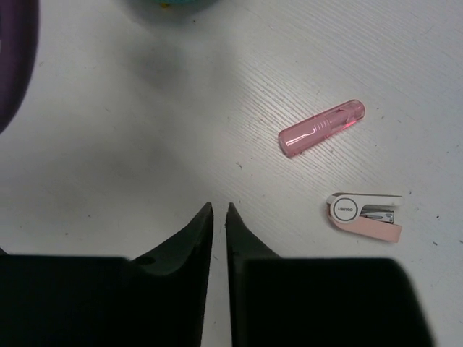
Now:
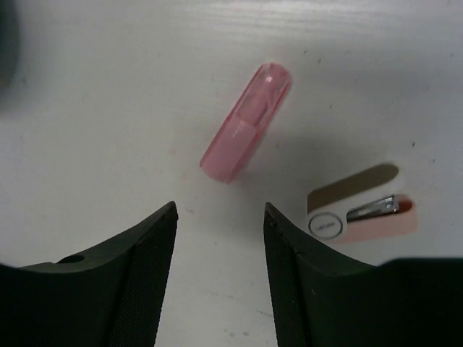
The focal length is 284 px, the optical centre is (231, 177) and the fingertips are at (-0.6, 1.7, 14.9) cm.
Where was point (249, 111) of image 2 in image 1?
[334, 118]
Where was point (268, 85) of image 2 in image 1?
[356, 110]
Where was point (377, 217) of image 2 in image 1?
[377, 221]
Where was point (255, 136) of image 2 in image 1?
[323, 136]
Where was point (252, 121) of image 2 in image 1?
[332, 124]
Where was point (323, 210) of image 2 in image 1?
[349, 197]
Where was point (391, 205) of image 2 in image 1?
[389, 218]
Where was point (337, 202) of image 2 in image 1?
[361, 195]
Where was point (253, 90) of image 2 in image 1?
[345, 108]
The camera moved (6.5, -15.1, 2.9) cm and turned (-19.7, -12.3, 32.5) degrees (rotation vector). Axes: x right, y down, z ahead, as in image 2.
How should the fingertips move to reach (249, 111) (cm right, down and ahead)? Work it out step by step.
Match in image 1: (334, 118)
Lens distortion: small
Without the rotation = (334, 118) rotated by (19.7, 12.3, -32.5) degrees = (338, -90)
Shift in y = -90 - 111 = -201 px
Pixels from centre = -90 - 177 = -267 px
Depth = (focal length · move down - pixels from centre · move ahead) / shift = (284 · (-15.1) - (-267) · 2.9) / (-201) = (-4288.4 - (-774.3)) / (-201) = -3514.1 / (-201) = 17.5 cm
Right of the camera = (x - centre x) · depth / focal length = (249 - 231) · 17.5 / 284 = 1.1 cm
Down from the camera = (y - centre y) · depth / focal length = (111 - 177) · 17.5 / 284 = -4.1 cm
Offset = (right, down, depth) - fingertips = (1.1, -4.1, 17.5) - (-0.6, 1.7, 14.9) = (1.7, -5.8, 2.6) cm
Between the fingers? no
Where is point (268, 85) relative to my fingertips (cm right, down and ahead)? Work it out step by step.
Match in image 1: (356, 110)
Lens distortion: small
Without the rotation = (356, 110) rotated by (19.7, 12.3, -32.5) degrees = (361, -124)
Shift in y = -124 - 85 = -209 px
Pixels from centre = -124 - 177 = -301 px
Depth = (focal length · move down - pixels from centre · move ahead) / shift = (284 · (-15.1) - (-301) · 2.9) / (-209) = (-4288.4 - (-872.9)) / (-209) = -3415.5 / (-209) = 16.3 cm
Right of the camera = (x - centre x) · depth / focal length = (268 - 231) · 16.3 / 284 = 2.1 cm
Down from the camera = (y - centre y) · depth / focal length = (85 - 177) · 16.3 / 284 = -5.3 cm
Offset = (right, down, depth) - fingertips = (2.1, -5.3, 16.3) - (-0.6, 1.7, 14.9) = (2.7, -7.0, 1.4) cm
Between the fingers? no
